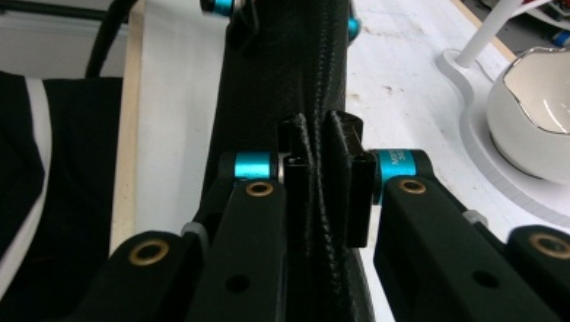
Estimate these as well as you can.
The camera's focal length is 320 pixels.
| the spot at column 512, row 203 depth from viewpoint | 11.4 inches. |
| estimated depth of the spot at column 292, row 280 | 3.9 inches. |
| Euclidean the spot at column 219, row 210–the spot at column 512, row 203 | 12.3 inches. |
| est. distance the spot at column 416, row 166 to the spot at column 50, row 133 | 13.2 inches. |
